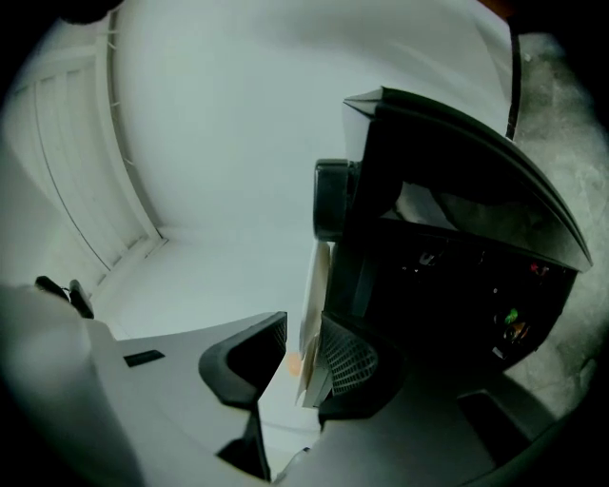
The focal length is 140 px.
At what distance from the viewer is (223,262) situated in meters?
0.96

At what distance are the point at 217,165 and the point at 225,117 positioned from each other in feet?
0.84

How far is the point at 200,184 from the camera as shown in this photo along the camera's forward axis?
75.8 centimetres

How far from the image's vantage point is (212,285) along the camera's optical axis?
82.0 centimetres

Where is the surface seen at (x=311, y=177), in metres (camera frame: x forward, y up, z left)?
(0.641, 0.307, -0.040)

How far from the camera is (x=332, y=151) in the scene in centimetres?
55.2

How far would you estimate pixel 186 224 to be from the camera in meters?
1.01

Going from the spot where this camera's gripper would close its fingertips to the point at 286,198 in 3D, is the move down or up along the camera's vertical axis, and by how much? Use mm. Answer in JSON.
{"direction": "up", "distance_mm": 283}

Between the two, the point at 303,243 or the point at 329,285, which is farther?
the point at 303,243

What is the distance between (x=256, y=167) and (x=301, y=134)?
271 millimetres

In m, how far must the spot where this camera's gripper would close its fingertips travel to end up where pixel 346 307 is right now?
0.05

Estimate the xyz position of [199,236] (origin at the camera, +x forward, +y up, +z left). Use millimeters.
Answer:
(1049, 51, 866)

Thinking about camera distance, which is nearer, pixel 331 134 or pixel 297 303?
pixel 331 134

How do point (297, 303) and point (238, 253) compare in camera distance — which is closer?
point (297, 303)

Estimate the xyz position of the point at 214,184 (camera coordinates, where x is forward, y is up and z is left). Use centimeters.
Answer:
(74.3, 34.8, 52.6)

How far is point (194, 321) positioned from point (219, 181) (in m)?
0.82

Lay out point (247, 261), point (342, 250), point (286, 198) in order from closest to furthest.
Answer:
point (342, 250) → point (286, 198) → point (247, 261)

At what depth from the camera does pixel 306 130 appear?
1.674 ft

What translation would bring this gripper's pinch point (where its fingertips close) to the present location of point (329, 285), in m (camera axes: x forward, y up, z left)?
(0.011, 0.016, -0.030)

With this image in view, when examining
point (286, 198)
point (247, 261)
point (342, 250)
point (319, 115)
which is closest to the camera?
point (342, 250)

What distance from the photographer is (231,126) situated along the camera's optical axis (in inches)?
20.76

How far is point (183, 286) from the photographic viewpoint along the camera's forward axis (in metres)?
0.80

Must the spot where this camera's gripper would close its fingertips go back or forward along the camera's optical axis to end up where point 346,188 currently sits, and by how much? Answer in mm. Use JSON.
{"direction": "back", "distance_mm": 57}

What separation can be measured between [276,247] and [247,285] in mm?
300

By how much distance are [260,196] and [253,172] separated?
0.432 feet

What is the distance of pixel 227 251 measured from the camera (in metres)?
1.03

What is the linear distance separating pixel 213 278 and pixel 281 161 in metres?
0.83
